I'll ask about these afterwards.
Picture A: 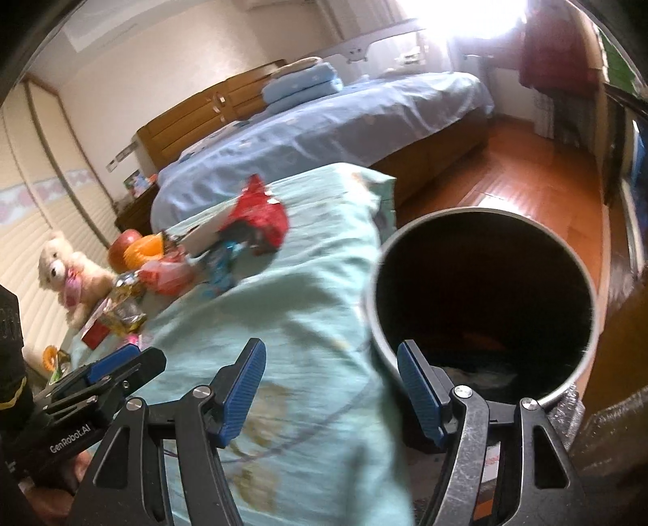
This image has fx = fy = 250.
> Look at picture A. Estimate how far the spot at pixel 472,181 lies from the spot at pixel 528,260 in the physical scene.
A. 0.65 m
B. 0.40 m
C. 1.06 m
C
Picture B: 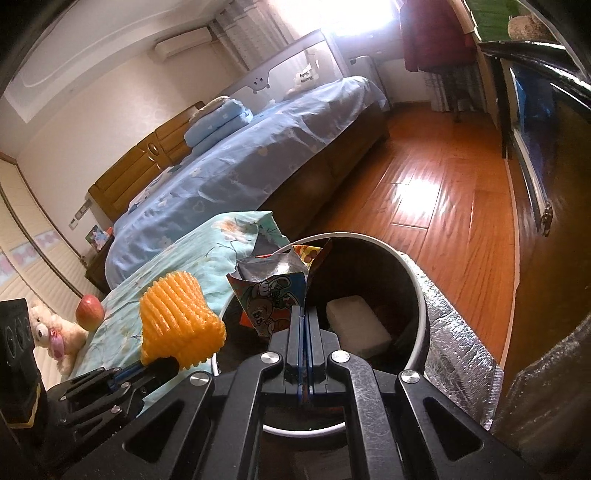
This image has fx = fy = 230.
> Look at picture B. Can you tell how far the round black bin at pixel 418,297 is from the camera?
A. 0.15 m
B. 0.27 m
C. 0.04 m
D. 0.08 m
A
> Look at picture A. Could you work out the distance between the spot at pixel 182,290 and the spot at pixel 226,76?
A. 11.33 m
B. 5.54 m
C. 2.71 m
C
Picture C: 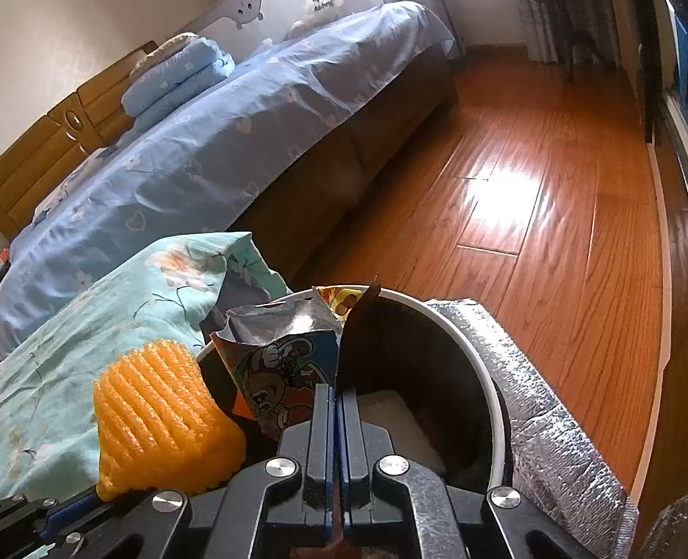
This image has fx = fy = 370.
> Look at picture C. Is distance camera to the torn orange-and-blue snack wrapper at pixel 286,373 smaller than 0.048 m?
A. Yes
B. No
B
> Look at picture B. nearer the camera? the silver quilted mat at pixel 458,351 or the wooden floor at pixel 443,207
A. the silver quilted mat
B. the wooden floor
A
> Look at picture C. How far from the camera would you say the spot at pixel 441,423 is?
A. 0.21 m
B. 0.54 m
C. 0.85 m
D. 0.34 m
A
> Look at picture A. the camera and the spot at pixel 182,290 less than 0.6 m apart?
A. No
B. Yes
B
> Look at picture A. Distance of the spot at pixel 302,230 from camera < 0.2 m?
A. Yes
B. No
B
